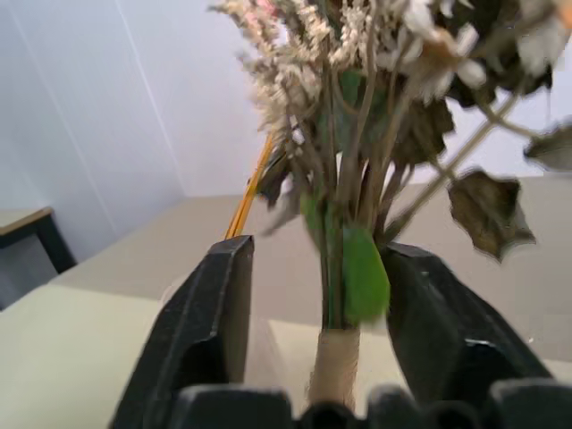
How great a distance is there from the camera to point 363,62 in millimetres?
96

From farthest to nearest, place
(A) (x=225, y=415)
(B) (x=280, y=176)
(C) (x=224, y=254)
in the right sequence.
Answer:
1. (B) (x=280, y=176)
2. (C) (x=224, y=254)
3. (A) (x=225, y=415)

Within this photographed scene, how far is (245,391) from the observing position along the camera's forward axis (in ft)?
0.182

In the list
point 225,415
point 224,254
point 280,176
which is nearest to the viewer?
point 225,415

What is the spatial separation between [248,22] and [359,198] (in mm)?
61

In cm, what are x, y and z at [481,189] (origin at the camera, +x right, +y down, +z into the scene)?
(5.1, -0.6, 9.0)

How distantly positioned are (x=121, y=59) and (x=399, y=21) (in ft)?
3.066

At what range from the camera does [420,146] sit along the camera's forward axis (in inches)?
4.30

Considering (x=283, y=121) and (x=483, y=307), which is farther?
(x=283, y=121)

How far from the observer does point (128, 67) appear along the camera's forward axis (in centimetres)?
86.0

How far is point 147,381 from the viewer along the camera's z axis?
0.061 m

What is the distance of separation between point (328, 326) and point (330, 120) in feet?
0.195

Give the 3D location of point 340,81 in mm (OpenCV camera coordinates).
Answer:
(16, -37, 98)

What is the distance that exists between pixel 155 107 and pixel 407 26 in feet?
2.906

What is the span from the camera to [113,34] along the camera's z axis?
2.747 ft

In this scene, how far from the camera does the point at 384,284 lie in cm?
8.8

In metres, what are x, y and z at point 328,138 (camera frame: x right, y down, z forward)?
(0.013, -0.021, 0.101)

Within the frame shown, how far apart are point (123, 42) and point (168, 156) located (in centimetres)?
28.6

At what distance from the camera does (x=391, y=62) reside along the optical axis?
9.4 cm

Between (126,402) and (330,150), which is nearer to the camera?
(126,402)

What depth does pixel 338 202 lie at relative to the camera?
0.100 m

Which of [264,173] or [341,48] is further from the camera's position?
[264,173]

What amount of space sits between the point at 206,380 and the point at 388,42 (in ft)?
0.299
